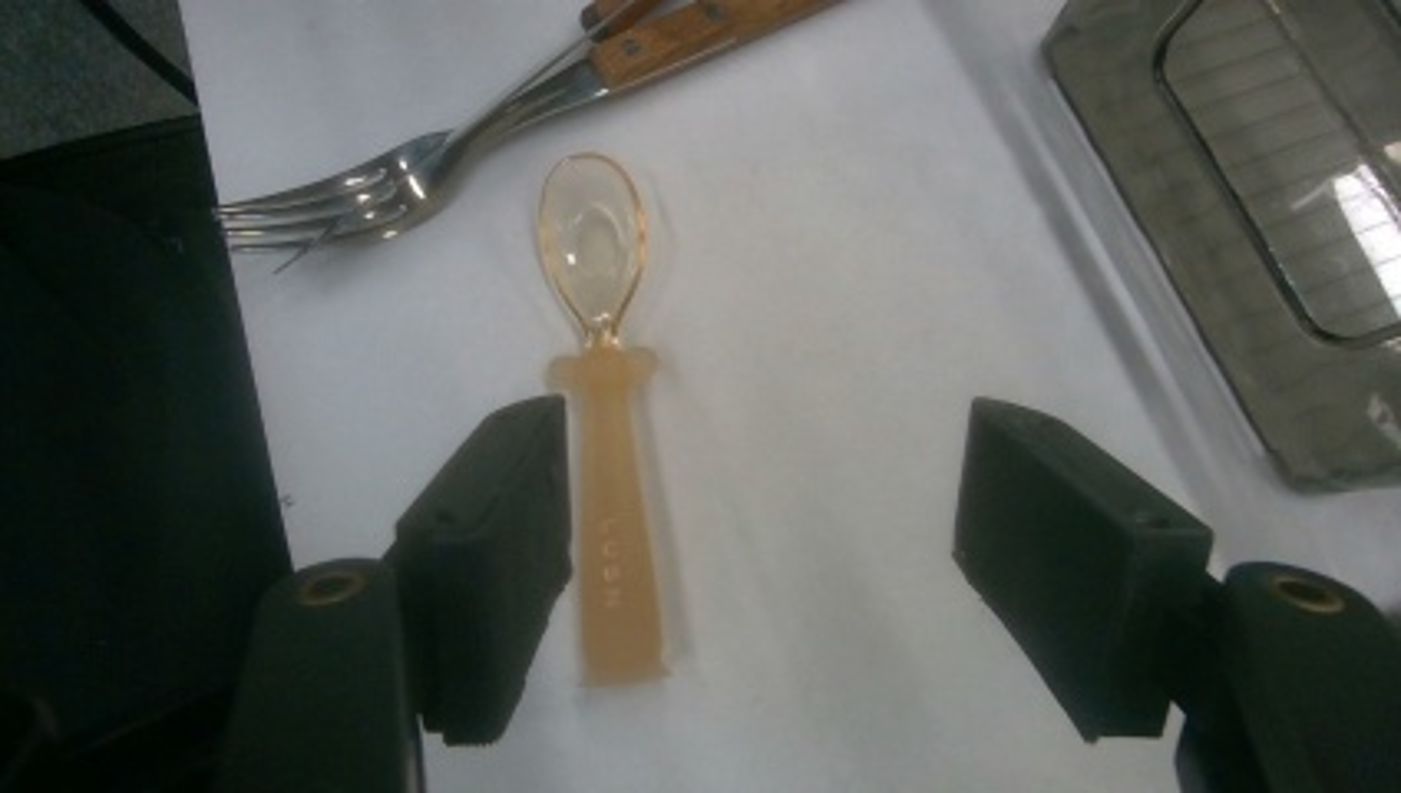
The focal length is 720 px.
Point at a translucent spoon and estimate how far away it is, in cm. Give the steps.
Position in the image: (589, 229)
Opposite edges: (588, 156), (617, 680)
Span in the image = √((617 − 588)² + (680 − 156)²) = 525 px
Physical span ≈ 13.8 cm
Distance = focal length × physical span / span in the image = 720 × 13.8 / 525 = 18.9 cm
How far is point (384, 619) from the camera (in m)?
0.062
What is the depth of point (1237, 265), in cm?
17.5
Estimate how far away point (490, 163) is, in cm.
20.0
